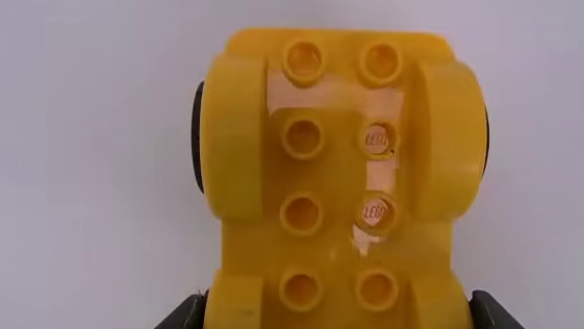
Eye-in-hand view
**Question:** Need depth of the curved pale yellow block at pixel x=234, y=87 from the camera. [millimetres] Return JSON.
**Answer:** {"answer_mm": 80}

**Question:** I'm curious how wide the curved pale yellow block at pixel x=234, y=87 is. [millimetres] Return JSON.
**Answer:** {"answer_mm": 12}

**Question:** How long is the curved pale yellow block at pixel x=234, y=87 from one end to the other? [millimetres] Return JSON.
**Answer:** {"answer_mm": 33}

